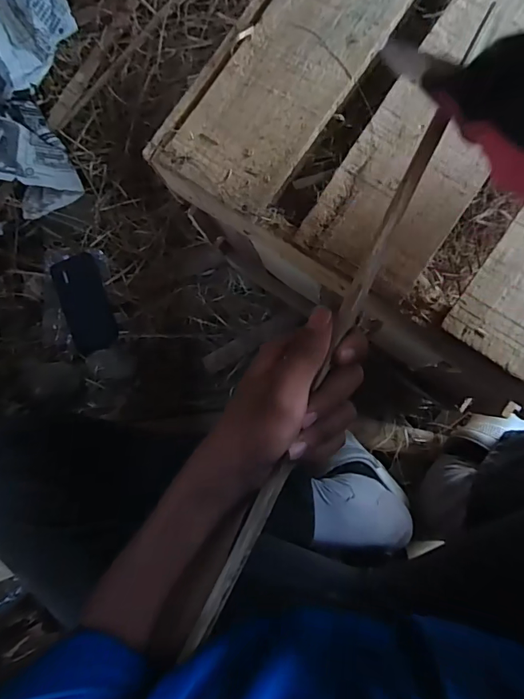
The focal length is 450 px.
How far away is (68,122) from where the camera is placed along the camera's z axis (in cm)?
77.7

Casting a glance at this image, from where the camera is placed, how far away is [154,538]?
0.34 m

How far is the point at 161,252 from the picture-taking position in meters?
0.77

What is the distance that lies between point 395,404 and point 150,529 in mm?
436

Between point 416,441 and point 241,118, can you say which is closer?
point 241,118

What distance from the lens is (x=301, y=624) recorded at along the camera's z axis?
35.7 cm

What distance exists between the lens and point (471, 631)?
1.158 ft

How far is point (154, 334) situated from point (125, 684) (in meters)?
0.53

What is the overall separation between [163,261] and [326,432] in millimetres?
560

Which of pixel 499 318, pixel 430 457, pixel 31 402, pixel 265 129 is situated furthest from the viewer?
pixel 31 402

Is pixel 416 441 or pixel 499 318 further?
pixel 416 441

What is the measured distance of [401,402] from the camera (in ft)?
2.22

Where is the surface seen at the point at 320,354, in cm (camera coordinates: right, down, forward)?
(3.6, 0.3, 28.1)

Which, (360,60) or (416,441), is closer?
(360,60)

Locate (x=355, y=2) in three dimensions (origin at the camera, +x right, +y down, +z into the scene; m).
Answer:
(0.070, -0.259, 0.336)

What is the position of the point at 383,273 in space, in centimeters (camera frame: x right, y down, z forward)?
(8.5, -5.3, 31.4)

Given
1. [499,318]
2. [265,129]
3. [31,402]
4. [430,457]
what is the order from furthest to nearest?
[31,402] > [430,457] > [265,129] > [499,318]

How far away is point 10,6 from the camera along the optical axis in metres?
0.76

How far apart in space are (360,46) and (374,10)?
30 millimetres

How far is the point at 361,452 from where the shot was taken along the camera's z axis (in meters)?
0.59

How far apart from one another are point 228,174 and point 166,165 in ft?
0.16

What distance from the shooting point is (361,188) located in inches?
12.71

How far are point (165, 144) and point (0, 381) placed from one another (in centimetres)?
60.0
